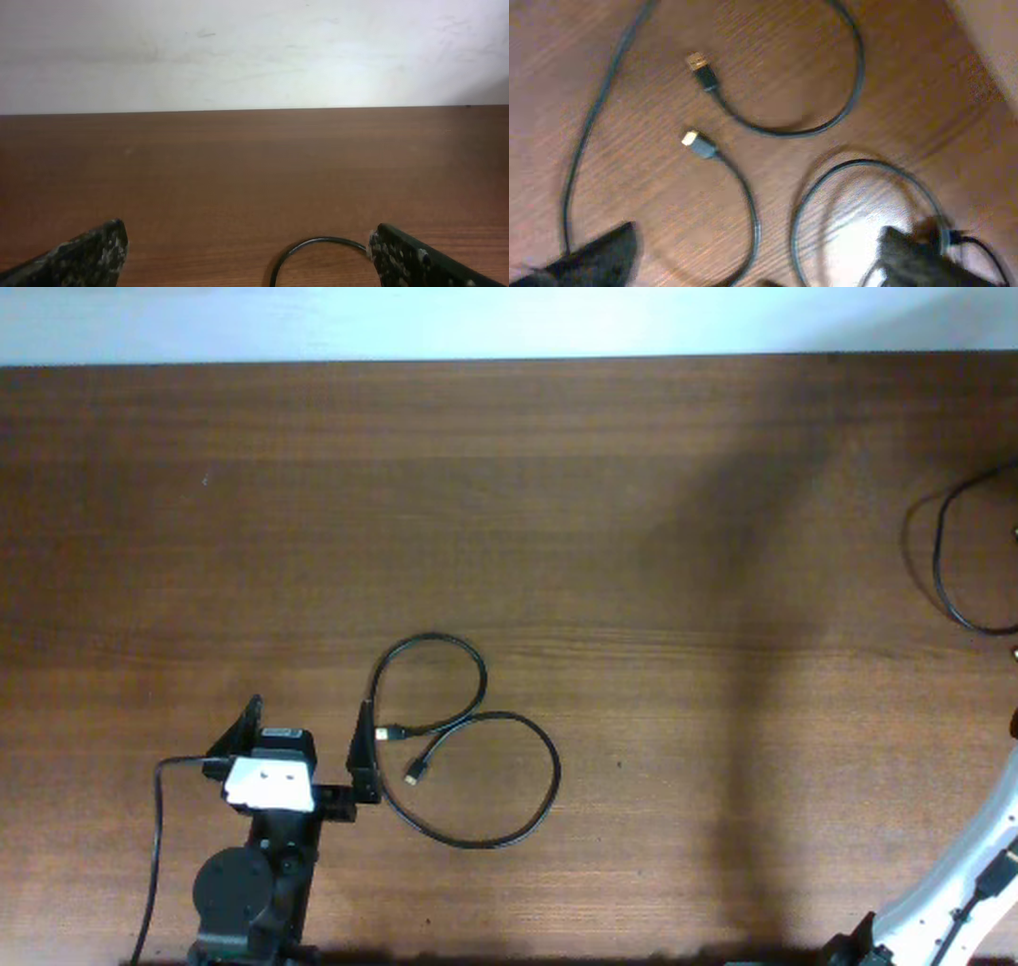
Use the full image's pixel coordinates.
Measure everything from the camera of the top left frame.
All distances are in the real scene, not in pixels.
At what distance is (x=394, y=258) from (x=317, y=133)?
454 mm

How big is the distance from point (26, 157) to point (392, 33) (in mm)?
754

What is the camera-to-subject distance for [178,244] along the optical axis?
29.0 cm

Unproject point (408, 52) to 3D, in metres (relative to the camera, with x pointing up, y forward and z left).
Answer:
(0.210, 0.587, -0.352)

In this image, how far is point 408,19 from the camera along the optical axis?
55.2 centimetres

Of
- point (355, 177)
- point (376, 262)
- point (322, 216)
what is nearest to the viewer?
point (376, 262)

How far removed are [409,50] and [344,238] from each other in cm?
49.9

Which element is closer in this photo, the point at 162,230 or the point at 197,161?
the point at 162,230

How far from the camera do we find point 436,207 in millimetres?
348

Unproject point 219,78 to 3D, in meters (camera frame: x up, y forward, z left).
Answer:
(0.148, 0.586, 0.080)

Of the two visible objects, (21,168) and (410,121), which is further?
(410,121)

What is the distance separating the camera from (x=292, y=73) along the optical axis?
59.2cm

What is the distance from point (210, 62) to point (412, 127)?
0.462 meters

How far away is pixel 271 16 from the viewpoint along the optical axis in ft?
1.741

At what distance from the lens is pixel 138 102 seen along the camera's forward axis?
1.962 ft

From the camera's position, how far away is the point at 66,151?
454mm

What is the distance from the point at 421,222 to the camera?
0.323 metres
